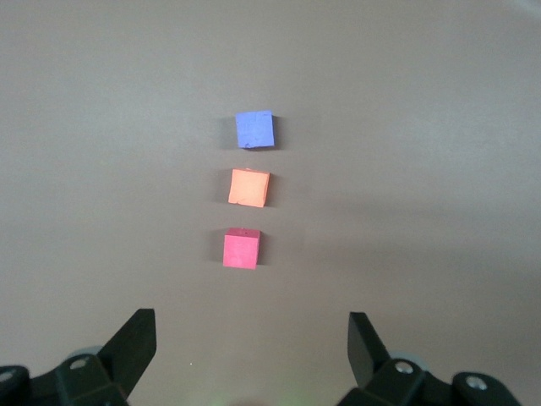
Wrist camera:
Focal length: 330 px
the purple-blue cube at (255, 128) camera distance:
56.0 centimetres
the pinkish-red cube at (241, 249) real width:
6.4 centimetres
the orange block width:
6.3 centimetres
